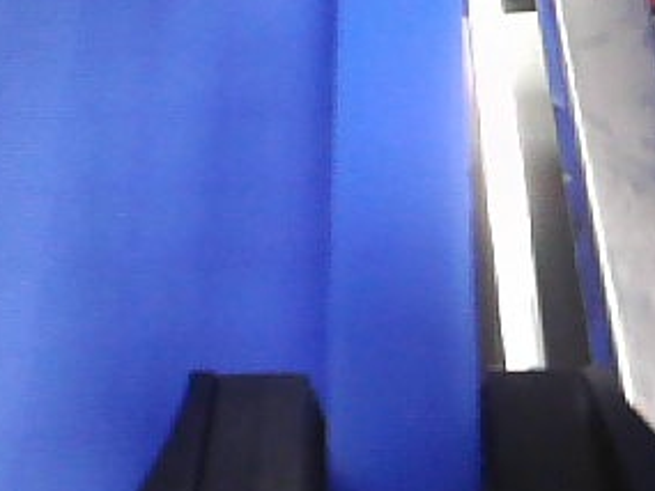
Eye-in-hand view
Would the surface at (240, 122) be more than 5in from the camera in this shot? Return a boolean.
true
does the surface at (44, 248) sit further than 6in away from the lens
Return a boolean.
true
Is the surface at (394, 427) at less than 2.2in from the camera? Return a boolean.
false
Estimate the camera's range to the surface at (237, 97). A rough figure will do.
approx. 12in
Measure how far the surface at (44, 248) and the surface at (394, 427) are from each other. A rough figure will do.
approx. 8in
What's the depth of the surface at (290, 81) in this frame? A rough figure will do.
approx. 12in
